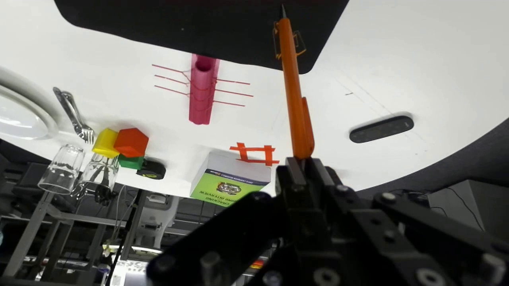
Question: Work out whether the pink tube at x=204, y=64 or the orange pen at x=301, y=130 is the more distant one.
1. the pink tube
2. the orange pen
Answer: 1. the pink tube

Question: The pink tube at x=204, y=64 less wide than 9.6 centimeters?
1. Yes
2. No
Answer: 1. Yes

